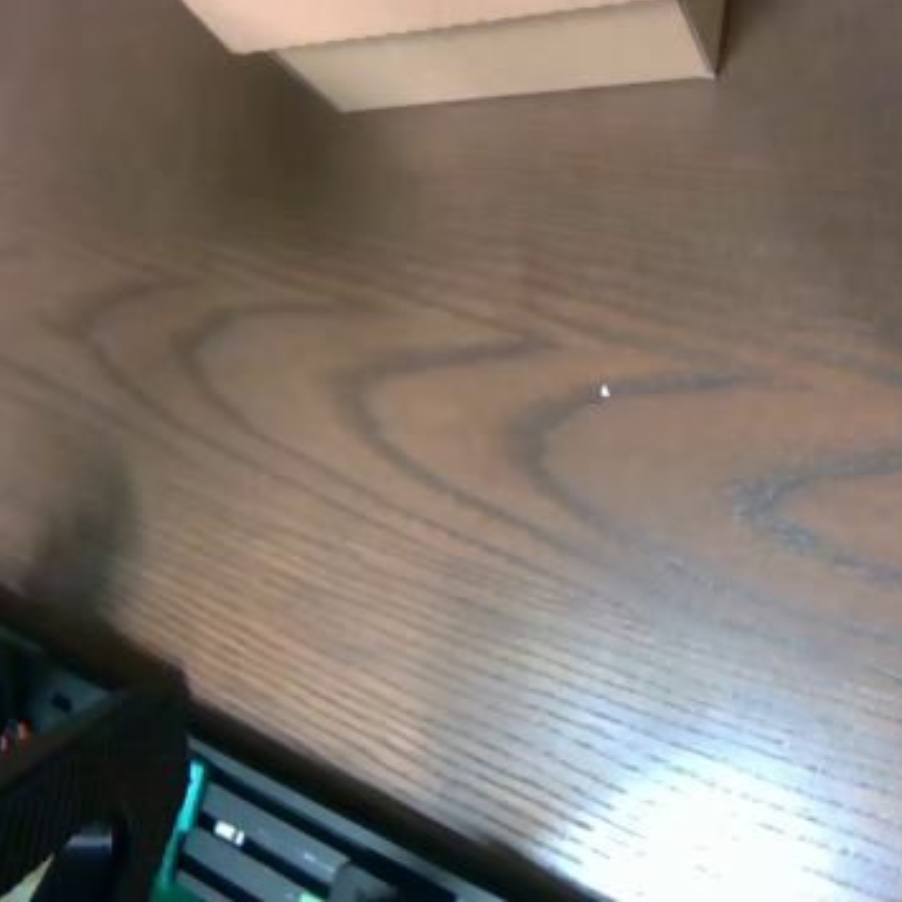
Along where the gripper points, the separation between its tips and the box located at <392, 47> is 32 centimetres.
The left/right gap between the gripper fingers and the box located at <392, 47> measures 7 centimetres left.
